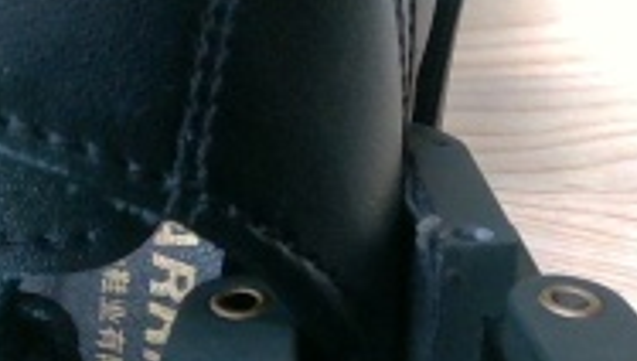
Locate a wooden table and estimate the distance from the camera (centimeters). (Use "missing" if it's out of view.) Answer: (608, 148), 22.4 cm
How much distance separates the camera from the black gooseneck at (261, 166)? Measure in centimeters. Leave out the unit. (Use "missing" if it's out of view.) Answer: missing
